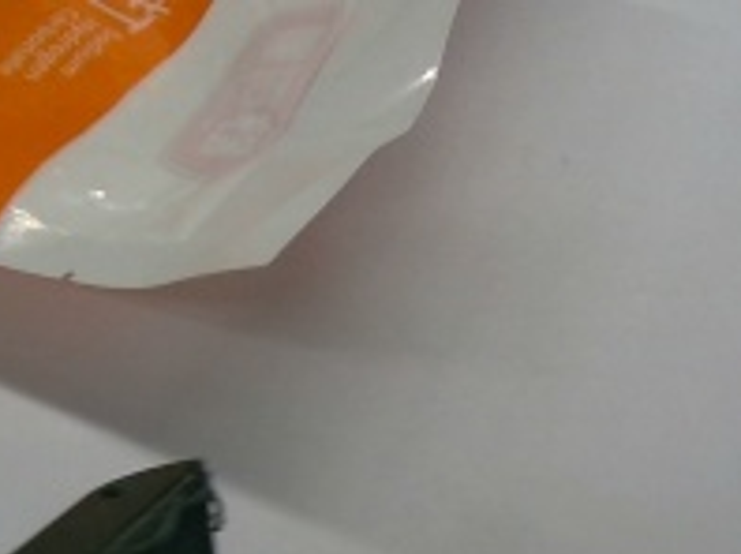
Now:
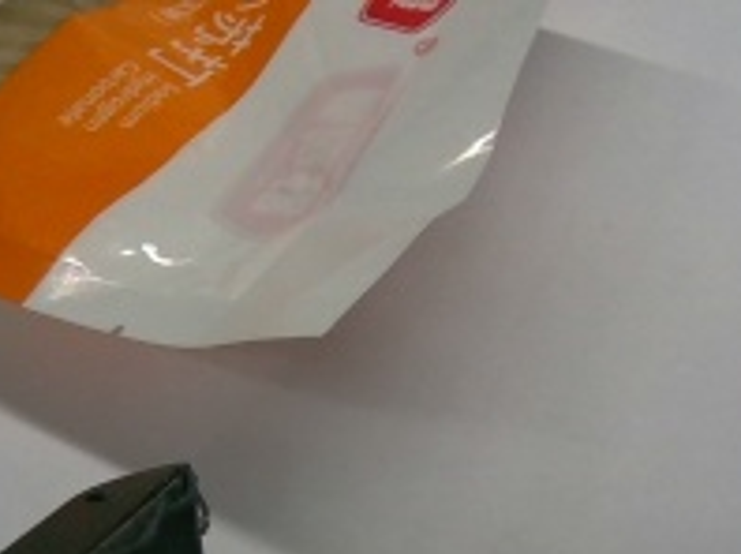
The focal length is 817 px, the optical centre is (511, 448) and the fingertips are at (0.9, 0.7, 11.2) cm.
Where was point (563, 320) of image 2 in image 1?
[522, 255]
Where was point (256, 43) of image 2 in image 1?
out of view
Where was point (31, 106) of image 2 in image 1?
out of view
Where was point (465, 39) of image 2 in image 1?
out of view
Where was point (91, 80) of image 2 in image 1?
[30, 28]
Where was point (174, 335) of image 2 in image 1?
[122, 277]
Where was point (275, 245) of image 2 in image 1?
[222, 185]
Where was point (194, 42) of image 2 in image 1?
out of view
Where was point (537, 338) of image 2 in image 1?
[496, 275]
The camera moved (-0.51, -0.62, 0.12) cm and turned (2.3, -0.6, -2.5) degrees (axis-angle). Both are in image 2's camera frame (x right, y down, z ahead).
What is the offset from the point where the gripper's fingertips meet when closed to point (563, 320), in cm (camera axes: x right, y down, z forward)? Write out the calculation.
Same point in image 1: (522, 255)
Lens distortion: small
Without the rotation = (522, 255) rotated by (-2.3, 0.6, 2.5) degrees = (538, 290)
Shift in y = 290 - 320 = -30 px
Pixels from centre = 290 - 448 = -158 px
Depth = (focal length · move down - pixels from centre · move ahead) / shift = (817 · (-0.62) - (-158) · 0.12) / (-30) = (-506.54 - (-18.96)) / (-30) = -487.58 / (-30) = 16.3 cm
Right of the camera = (x - centre x) · depth / focal length = (563 - 511) · 16.3 / 817 = 1.0 cm
Down from the camera = (y - centre y) · depth / focal length = (320 - 448) · 16.3 / 817 = -2.6 cm
Offset = (right, down, depth) - fingertips = (1.0, -2.6, 16.3) - (0.9, 0.7, 11.2) = (0.1, -3.3, 5.1) cm
Between the fingers? no
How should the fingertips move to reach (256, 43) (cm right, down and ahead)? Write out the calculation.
Same point in image 1: out of view, so can't triangulate
Depth ≈ 17.1 cm
Right of the camera = (x - centre x) · depth / focal length = (256 - 511) · 17.1 / 817 = -5.3 cm
Down from the camera = (y - centre y) · depth / focal length = (43 - 448) · 17.1 / 817 = -8.5 cm
Offset = (right, down, depth) - fingertips = (-5.3, -8.5, 17.1) - (0.9, 0.7, 11.2) = (-6.2, -9.2, 5.9) cm
Between the fingers? no
